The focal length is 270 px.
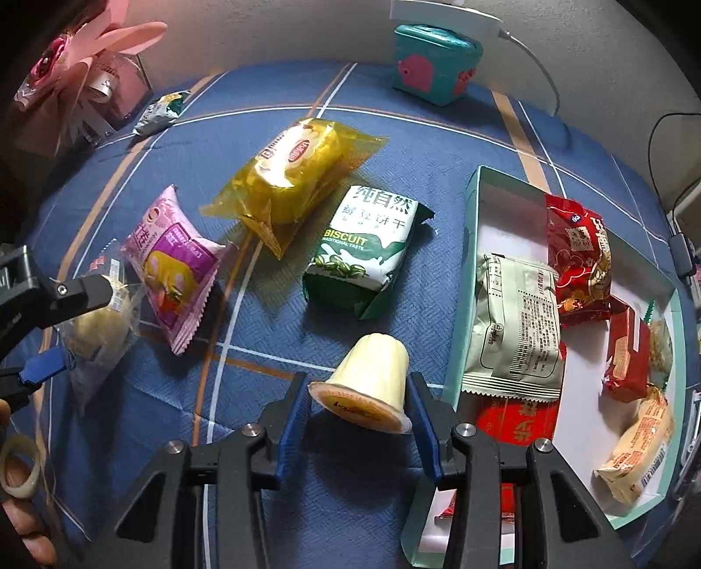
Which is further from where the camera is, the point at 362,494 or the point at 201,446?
the point at 362,494

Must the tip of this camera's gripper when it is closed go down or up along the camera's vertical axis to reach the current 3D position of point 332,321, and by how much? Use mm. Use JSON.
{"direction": "up", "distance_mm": 29}

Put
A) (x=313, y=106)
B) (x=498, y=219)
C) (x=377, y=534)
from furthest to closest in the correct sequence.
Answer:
(x=313, y=106)
(x=498, y=219)
(x=377, y=534)

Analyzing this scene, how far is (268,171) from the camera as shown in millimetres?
127

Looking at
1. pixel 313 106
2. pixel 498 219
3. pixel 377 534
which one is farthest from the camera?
pixel 313 106

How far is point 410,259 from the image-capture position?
15.6cm

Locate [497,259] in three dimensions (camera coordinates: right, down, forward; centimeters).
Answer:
(8.0, -2.7, 13.4)

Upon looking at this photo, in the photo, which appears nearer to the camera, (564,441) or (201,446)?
(201,446)

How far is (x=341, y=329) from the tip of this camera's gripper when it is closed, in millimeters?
29

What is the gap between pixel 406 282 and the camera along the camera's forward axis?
15.1cm

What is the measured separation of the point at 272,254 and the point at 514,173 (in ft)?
0.68

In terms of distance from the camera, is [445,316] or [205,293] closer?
[205,293]

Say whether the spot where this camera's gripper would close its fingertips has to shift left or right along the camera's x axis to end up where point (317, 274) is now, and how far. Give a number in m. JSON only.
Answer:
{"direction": "left", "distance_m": 0.019}

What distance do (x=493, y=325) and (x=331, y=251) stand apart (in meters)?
0.09

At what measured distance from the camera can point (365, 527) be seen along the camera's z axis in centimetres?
10.7

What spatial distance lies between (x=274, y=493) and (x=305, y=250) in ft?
0.46

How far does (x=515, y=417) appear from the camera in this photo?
11.5 centimetres

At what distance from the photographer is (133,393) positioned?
0.12 meters

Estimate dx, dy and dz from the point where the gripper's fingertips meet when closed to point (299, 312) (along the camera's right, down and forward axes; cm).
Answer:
(-3.1, -3.4, 1.5)

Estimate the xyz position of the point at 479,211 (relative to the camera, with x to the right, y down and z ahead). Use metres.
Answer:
(0.087, -0.068, 0.166)

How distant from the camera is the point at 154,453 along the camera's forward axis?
0.11m

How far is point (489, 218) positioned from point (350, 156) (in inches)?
4.09

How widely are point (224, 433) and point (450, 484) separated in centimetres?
11.6

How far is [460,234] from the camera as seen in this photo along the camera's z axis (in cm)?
16.3

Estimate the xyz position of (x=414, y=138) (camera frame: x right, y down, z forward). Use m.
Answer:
(0.050, -0.144, 0.192)

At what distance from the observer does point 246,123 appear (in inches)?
7.89

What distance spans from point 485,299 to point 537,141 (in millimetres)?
249
